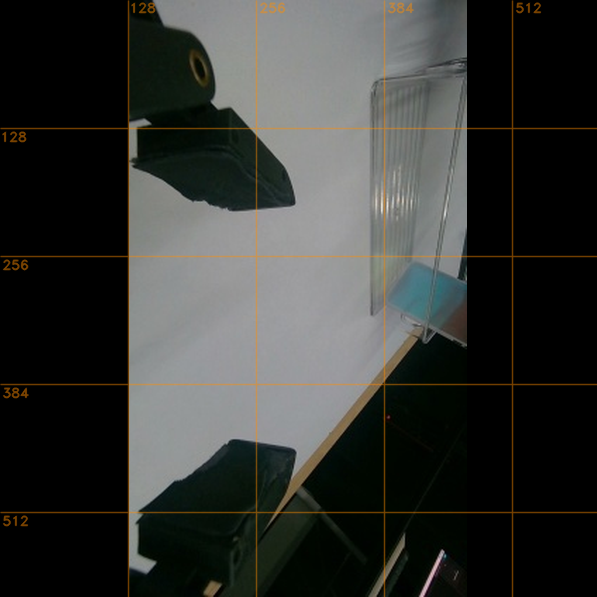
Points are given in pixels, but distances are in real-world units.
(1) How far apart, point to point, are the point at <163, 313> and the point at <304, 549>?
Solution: 171.0 cm.
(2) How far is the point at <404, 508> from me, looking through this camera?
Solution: 92.0 cm.
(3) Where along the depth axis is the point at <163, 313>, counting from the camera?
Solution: 18.5 cm.
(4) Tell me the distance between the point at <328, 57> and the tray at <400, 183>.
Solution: 15.5 cm.
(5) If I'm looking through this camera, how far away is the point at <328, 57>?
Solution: 20.2 cm.
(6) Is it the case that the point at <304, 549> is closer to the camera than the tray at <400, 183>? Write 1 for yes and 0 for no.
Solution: 0
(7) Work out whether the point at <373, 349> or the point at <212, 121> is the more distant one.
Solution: The point at <373, 349>.
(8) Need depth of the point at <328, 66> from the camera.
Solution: 20.5 cm.
